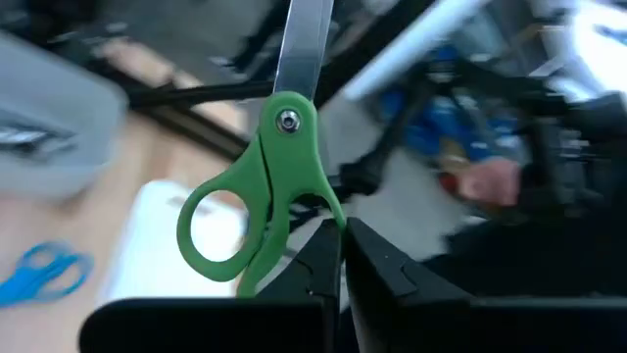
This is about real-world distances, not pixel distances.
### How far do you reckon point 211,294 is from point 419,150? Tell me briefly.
Straight-line distance, point 211,294 to point 419,150: 5.094 meters.

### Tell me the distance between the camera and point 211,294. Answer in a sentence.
From the lens, point 211,294 is about 0.413 meters away.

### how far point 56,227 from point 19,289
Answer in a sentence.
The Euclidean distance from point 56,227 to point 19,289 measures 0.073 meters.

